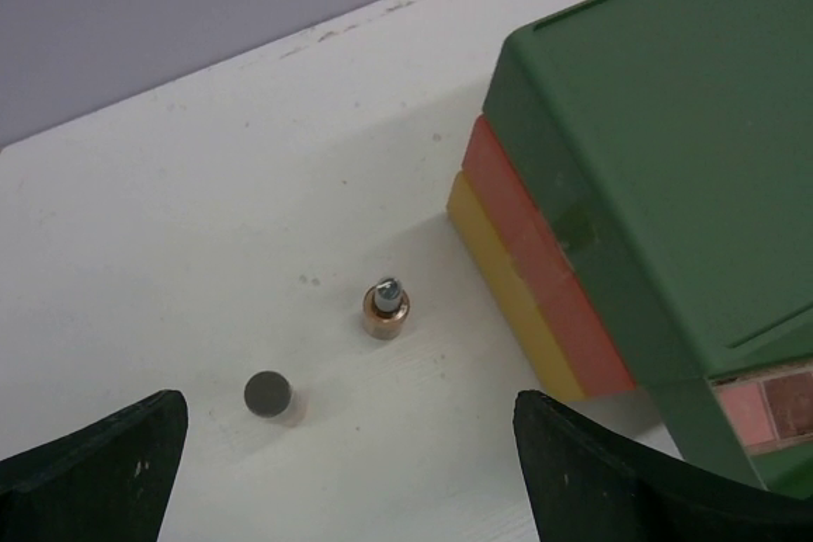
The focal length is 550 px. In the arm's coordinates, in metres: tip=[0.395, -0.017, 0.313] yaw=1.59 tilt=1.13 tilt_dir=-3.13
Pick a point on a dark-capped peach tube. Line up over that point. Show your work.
Dark-capped peach tube: pixel (270, 395)
Where the gripper would land: (358, 453)
Error right in the image ≈ -0.054 m
Error up in the image ≈ 0.031 m
Image right, in the arm's axes = (cos(yaw), sin(yaw)) = (cos(1.59), sin(1.59)) = (-0.019, 1.000)
Image up, in the arm's axes = (-sin(yaw), cos(yaw)) = (-1.000, -0.019)
Move = error right · image right + error up · image up = -0.054 · (-0.019, 1.000) + 0.031 · (-1.000, -0.019) = (-0.030, -0.055) m
New position = tip + move = (0.395, -0.017) + (-0.030, -0.055) = (0.365, -0.072) m
Distance to move = √((-0.030)² + (-0.055)²) = 0.063 m
Lined up already (within 0.02 m)? 0.063 ≥ 0.02, so no
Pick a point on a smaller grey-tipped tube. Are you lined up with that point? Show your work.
Smaller grey-tipped tube: pixel (386, 306)
Where the gripper would land: (358, 453)
Error right in the image ≈ 0.021 m
Error up in the image ≈ 0.099 m
Image right, in the arm's axes = (cos(yaw), sin(yaw)) = (cos(1.59), sin(1.59)) = (-0.019, 1.000)
Image up, in the arm's axes = (-sin(yaw), cos(yaw)) = (-1.000, -0.019)
Move = error right · image right + error up · image up = 0.021 · (-0.019, 1.000) + 0.099 · (-1.000, -0.019) = (-0.099, 0.019) m
New position = tip + move = (0.395, -0.017) + (-0.099, 0.019) = (0.296, 0.002) m
Distance to move = √((-0.099)² + 0.019²) = 0.101 m
Lined up (within 0.02 m)? 0.101 ≥ 0.02, so no
